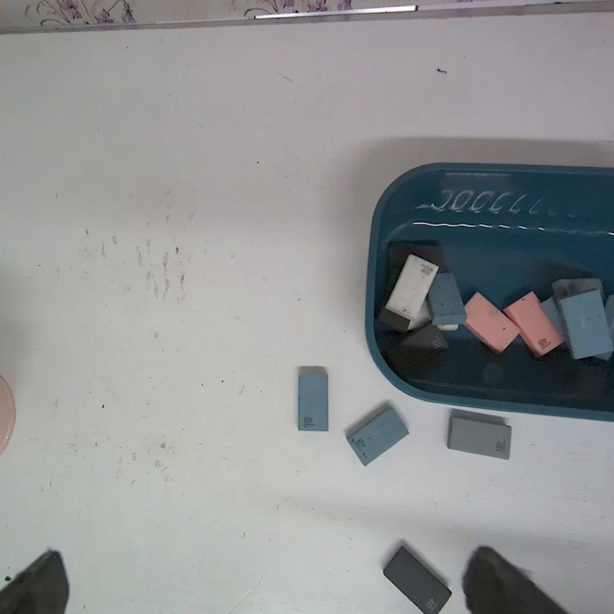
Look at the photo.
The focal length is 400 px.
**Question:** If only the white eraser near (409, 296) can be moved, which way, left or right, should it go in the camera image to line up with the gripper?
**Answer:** left

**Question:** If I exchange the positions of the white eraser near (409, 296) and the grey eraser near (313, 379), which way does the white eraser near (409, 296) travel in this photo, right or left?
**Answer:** left

